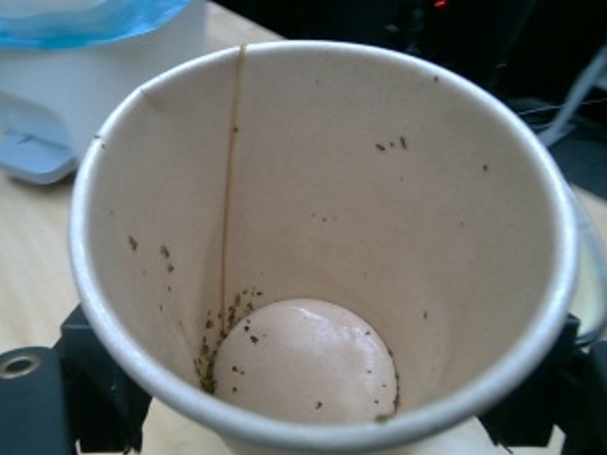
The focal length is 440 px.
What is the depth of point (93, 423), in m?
0.074
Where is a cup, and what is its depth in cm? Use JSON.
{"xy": [307, 171], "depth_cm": 11.7}
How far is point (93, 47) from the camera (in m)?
0.285
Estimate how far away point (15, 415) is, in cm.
5.6
